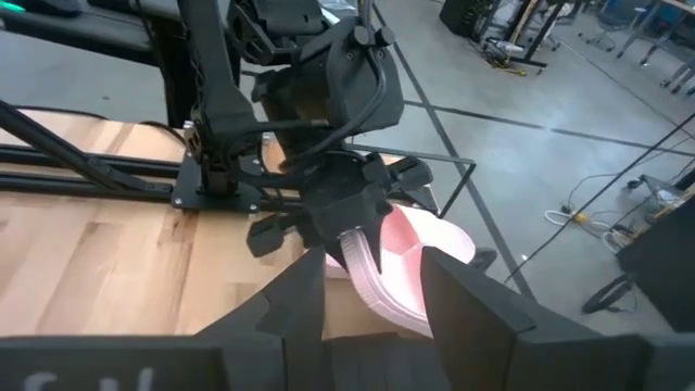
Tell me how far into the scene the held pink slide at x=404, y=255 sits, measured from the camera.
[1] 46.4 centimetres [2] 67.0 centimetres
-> 1
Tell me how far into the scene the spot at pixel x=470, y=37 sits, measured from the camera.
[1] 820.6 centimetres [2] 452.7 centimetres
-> 2
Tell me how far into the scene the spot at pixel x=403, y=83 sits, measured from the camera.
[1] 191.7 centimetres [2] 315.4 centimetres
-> 2
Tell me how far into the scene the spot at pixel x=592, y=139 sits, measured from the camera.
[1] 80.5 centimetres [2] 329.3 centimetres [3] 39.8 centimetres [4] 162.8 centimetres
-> 2
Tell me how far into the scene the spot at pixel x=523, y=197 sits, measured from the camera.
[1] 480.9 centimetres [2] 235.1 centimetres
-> 2
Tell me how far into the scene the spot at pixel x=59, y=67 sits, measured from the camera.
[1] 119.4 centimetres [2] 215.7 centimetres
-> 2
